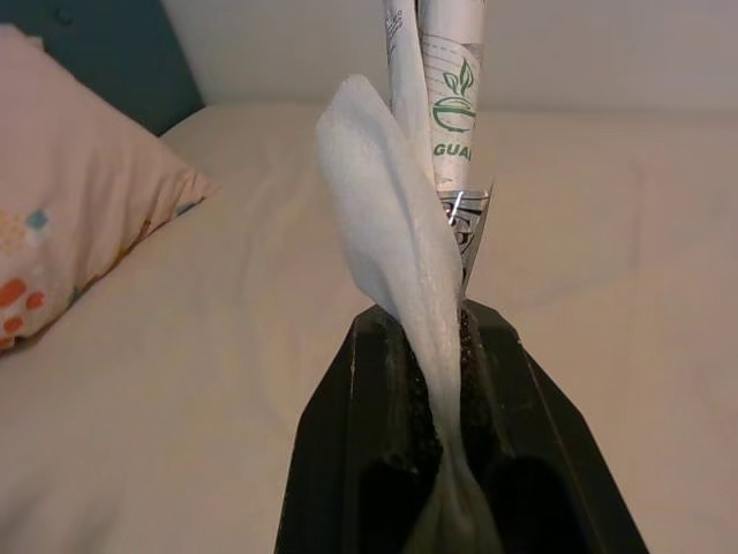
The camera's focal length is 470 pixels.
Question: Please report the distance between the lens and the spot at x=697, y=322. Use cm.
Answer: about 43.0 cm

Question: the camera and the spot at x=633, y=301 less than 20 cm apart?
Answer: no

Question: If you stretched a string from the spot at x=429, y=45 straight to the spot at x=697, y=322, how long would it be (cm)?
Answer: about 44.9 cm

